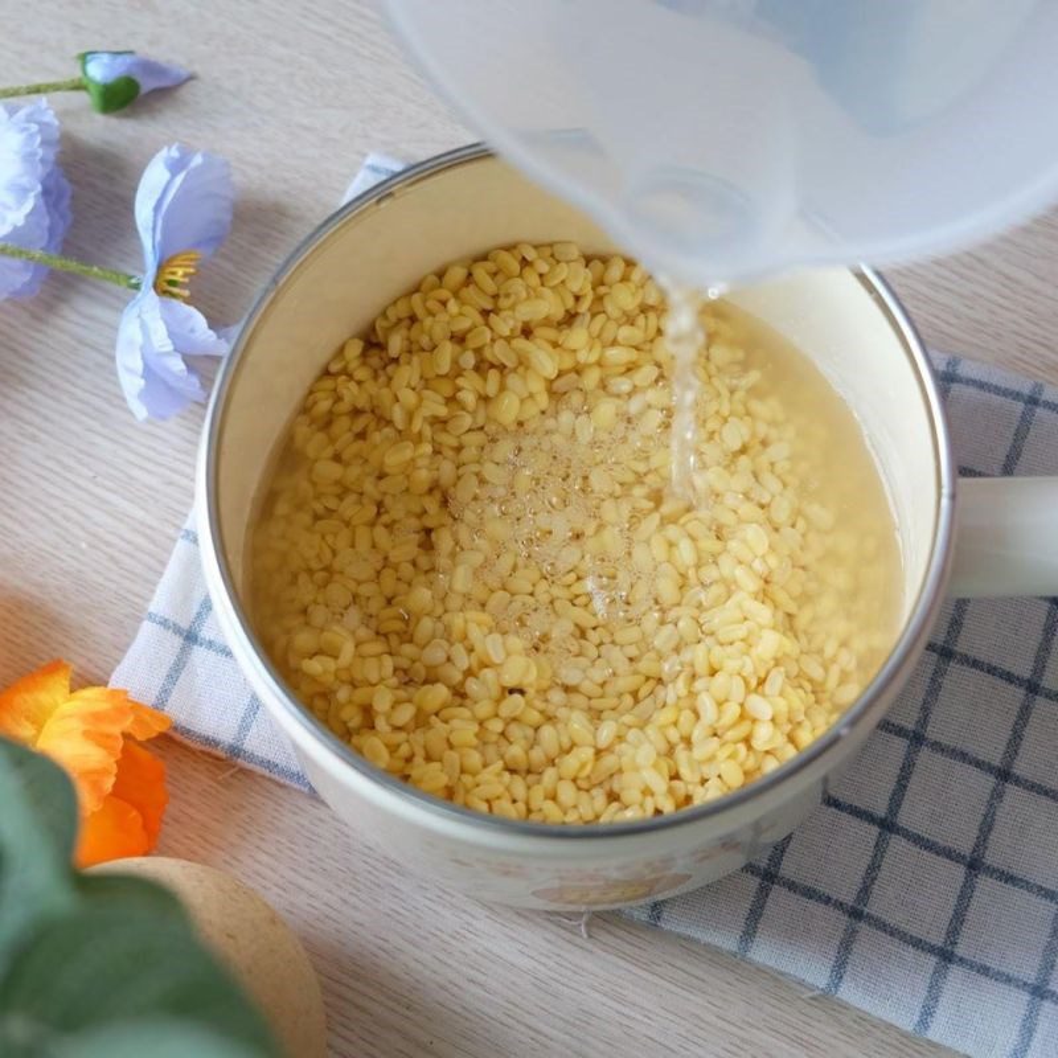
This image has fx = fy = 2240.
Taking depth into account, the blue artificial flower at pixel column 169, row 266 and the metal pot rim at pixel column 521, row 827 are 201 mm apart.
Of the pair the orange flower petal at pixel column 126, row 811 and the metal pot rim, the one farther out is the orange flower petal.
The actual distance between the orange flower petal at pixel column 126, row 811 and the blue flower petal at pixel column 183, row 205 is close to 155 mm.
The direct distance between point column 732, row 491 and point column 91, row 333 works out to 175 mm.
